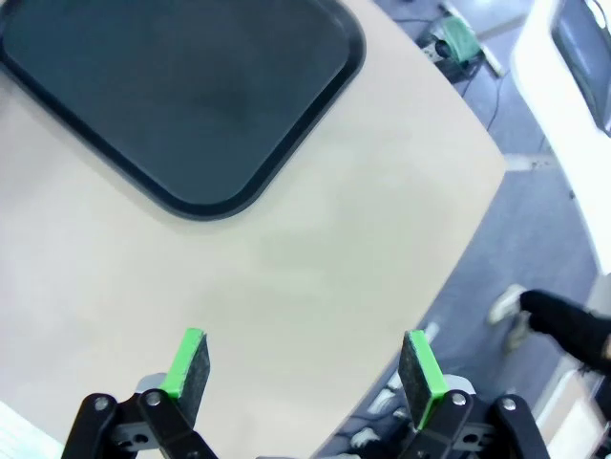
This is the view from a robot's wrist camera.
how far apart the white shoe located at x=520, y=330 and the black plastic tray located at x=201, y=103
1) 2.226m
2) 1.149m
1) 2.226m
